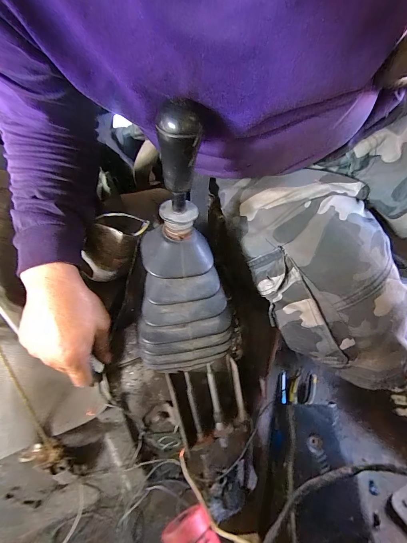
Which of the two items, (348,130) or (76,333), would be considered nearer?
(76,333)

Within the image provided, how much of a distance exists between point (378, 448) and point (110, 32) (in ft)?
2.689

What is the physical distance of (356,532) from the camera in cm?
43.9

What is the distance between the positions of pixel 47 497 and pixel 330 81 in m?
0.624

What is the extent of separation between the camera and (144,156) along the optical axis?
580 mm

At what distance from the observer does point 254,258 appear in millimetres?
395

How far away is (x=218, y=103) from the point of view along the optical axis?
0.229 m

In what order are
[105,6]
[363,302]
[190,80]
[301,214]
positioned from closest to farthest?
[105,6] → [190,80] → [363,302] → [301,214]

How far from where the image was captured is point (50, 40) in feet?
0.621

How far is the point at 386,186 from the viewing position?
0.411 metres

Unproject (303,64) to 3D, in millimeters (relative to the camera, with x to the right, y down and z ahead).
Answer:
(75, -156, 205)

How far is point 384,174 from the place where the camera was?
0.405 m

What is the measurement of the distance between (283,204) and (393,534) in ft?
2.053

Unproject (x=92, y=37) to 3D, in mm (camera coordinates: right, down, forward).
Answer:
(-76, -160, 187)

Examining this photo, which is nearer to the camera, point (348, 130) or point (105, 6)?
point (105, 6)

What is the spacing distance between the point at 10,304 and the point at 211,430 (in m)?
0.332

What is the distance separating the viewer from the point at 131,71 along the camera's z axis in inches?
8.29

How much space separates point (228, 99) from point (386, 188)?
0.317 meters

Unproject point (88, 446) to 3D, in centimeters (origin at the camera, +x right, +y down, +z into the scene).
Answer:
(-17.0, 25.8, 40.2)

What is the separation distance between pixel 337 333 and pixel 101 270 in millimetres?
336

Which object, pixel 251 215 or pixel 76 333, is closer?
pixel 76 333

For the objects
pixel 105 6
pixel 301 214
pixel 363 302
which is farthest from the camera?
pixel 301 214

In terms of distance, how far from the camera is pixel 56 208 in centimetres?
30.5
